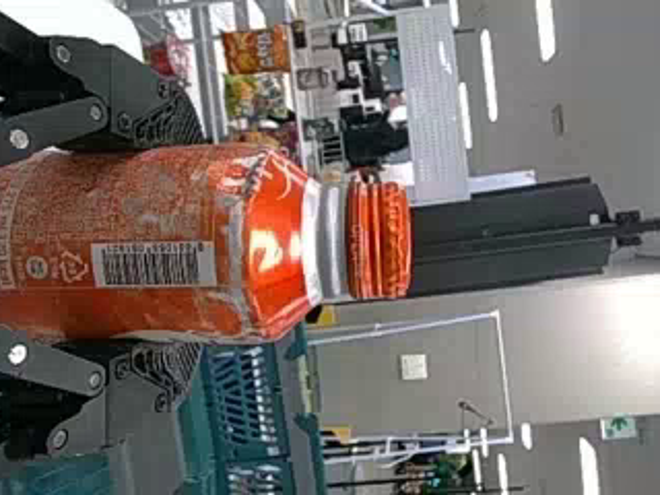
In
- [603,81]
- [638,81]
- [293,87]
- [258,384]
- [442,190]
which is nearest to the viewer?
[258,384]

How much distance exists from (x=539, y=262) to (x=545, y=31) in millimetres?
3397

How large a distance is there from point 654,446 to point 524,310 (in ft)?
5.183

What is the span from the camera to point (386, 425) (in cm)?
228.7

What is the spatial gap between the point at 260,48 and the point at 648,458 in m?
3.361

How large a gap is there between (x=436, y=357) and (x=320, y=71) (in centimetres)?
149.8

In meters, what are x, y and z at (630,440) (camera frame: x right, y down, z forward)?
(2.132, 1.374, 2.991)

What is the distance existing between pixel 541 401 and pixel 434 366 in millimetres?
561

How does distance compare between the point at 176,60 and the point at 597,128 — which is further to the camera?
the point at 597,128

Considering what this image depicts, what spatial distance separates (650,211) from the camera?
101.02 inches

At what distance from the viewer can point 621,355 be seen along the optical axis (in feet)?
6.793

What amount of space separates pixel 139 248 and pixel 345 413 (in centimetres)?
236.0

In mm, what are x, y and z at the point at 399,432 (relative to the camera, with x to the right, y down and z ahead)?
(359, 952, 2277)

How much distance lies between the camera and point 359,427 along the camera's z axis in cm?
231.3

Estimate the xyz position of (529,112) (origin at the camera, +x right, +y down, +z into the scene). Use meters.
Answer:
(2.134, -1.449, 4.609)

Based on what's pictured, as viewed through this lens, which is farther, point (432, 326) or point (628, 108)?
point (628, 108)

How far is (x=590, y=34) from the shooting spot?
10.362 ft

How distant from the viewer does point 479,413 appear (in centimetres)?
204.0

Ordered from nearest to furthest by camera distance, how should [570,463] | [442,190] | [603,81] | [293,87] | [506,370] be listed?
[293,87], [442,190], [506,370], [603,81], [570,463]

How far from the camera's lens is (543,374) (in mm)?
2144

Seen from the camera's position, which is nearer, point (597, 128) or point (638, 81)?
point (638, 81)

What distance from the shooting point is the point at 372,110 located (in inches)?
341.60

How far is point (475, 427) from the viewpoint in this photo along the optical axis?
218.8 cm
